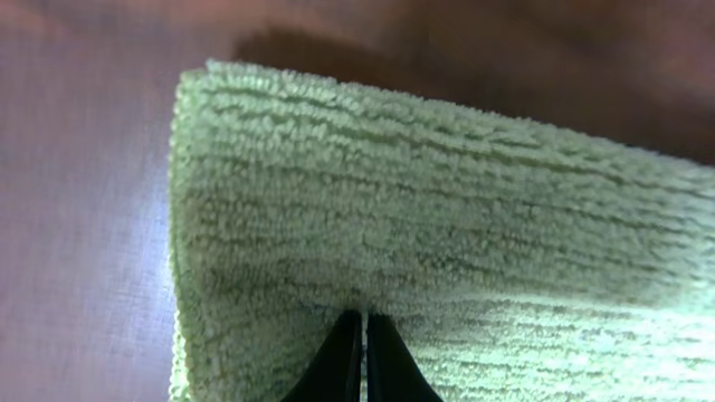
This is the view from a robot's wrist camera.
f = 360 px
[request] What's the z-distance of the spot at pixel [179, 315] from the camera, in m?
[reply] Around 0.082 m.
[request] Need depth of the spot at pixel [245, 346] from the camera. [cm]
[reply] Somewhere near 8.5 cm.
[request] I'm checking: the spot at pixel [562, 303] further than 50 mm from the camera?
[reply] Yes
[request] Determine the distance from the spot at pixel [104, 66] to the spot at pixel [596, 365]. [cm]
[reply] Roughly 14.0 cm.
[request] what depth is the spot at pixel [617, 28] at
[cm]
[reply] I'd say 8.2 cm.
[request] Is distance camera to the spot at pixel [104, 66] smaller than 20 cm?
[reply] Yes
